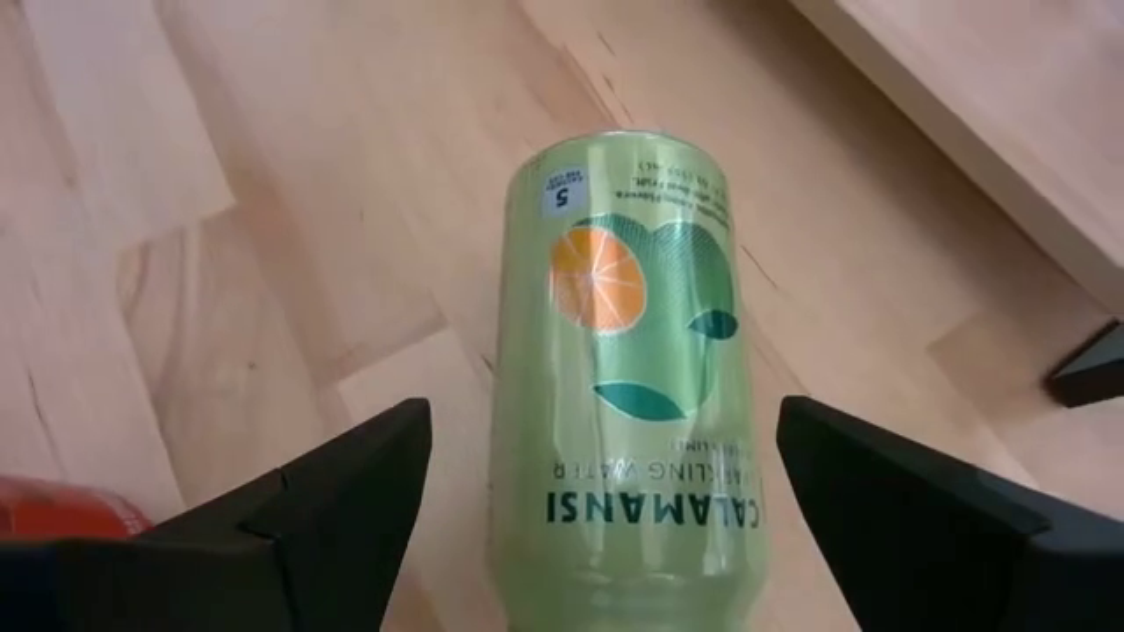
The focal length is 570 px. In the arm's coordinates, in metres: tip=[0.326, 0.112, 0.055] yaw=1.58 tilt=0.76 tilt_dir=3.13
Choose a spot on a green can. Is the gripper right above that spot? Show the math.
Green can: at (641, 351)
Where the gripper would land: (612, 416)
Offset right in the image ≈ 0.006 m
Offset up in the image ≈ 0.012 m
Image right, in the arm's axes = (cos(yaw), sin(yaw)) = (cos(1.58), sin(1.58)) = (-0.009, 1.000)
Image up, in the arm's axes = (-sin(yaw), cos(yaw)) = (-1.000, -0.009)
Move = offset right · image right + offset up · image up = 0.006 · (-0.009, 1.000) + 0.012 · (-1.000, -0.009) = (-0.012, 0.006) m
Goal = tip + move = (0.326, 0.112) + (-0.012, 0.006) = (0.314, 0.118) m
Distance to move = √((-0.012)² + 0.006²) = 0.013 m
Lined up (within 0.02 m)? 0.013 < 0.02, so yes
